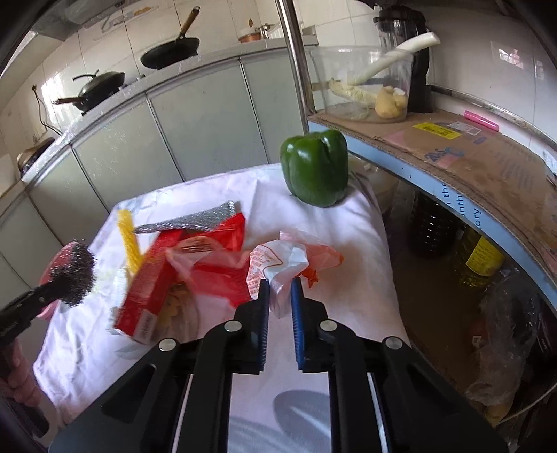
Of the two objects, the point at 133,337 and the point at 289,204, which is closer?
the point at 133,337

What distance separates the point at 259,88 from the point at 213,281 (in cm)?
87.1

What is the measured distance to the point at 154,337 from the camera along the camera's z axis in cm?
17.1

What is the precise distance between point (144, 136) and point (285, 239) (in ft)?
2.73

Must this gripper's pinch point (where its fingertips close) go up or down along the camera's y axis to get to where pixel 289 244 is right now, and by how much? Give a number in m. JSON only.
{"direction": "up", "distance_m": 0.027}

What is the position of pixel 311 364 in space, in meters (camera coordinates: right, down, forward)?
(0.011, 0.048, 0.065)

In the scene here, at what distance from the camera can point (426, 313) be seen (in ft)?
1.42

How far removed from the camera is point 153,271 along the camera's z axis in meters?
0.19

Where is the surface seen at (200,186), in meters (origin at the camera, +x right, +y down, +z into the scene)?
(-0.135, -0.074, 0.345)

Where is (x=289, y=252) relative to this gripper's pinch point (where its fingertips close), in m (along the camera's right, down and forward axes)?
(0.005, -0.022, 0.011)

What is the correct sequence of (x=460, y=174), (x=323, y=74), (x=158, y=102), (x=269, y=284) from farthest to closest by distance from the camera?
(x=158, y=102), (x=323, y=74), (x=460, y=174), (x=269, y=284)

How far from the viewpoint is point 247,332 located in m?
0.08

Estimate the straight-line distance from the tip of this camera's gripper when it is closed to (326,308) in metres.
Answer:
0.06

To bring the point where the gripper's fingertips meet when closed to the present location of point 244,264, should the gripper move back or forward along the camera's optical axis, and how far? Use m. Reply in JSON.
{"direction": "forward", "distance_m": 0.044}

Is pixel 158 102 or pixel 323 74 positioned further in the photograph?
pixel 158 102

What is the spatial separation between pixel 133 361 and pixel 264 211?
23.9cm

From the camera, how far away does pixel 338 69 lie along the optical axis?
352 millimetres

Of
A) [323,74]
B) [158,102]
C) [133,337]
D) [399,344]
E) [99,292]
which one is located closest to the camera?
[399,344]

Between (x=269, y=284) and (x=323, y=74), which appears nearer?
(x=269, y=284)

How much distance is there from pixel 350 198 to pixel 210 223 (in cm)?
16.7

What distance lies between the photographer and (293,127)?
3.068 feet

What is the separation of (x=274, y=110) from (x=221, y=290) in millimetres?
895

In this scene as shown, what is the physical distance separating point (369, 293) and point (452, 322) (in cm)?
48.0

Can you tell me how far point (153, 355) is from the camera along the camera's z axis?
56 millimetres

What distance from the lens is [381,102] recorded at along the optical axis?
1.116ft

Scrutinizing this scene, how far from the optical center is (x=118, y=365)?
0.15m

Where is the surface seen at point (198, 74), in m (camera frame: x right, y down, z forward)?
(-0.313, -0.601, 0.621)
